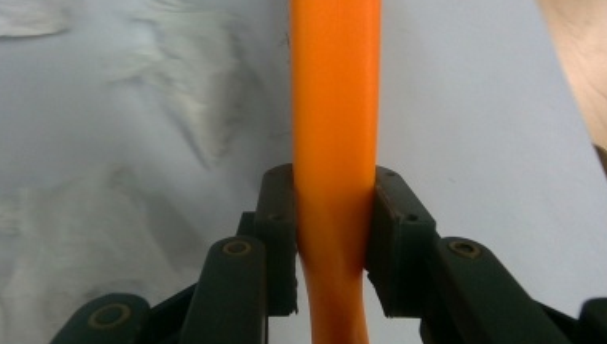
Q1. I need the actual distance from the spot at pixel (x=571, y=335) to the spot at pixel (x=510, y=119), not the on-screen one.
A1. 16 cm

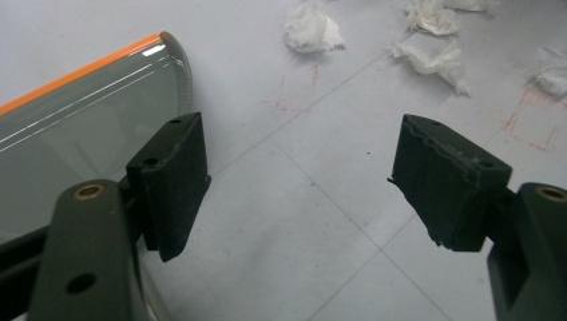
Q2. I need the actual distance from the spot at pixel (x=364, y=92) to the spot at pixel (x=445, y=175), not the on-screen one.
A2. 13 cm

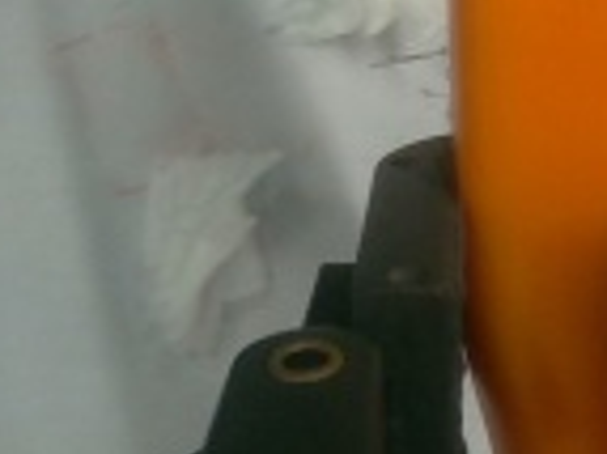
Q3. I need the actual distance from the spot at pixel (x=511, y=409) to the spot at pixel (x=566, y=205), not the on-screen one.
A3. 2 cm

